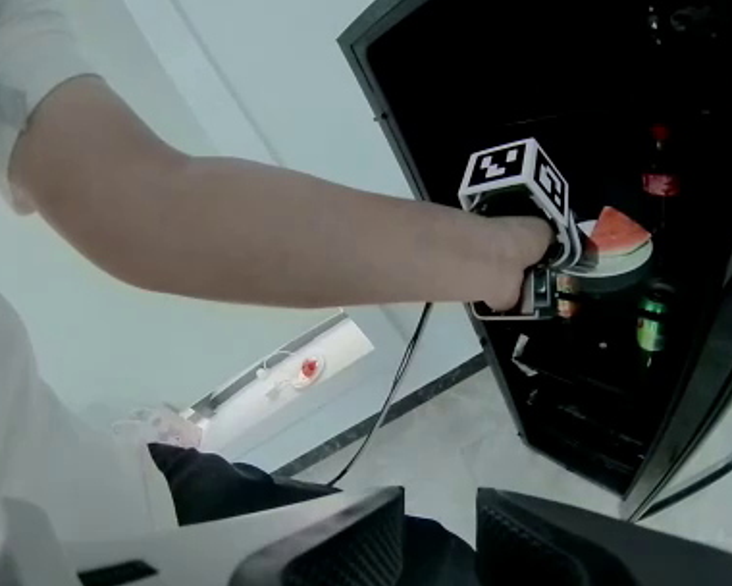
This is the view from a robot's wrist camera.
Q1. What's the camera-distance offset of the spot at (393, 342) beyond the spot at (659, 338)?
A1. Compared with the spot at (659, 338), the spot at (393, 342) is farther from the lens by 25.6 in.

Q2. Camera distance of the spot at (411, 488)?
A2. The depth of the spot at (411, 488) is 34.4 in.

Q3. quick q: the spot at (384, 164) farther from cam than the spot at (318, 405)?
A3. no

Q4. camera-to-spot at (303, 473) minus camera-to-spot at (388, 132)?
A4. How much farther the spot at (303, 473) is than the spot at (388, 132) from the camera: 35.0 in.

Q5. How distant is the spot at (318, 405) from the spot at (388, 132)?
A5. The vector from the spot at (388, 132) to the spot at (318, 405) has a length of 38.4 in.

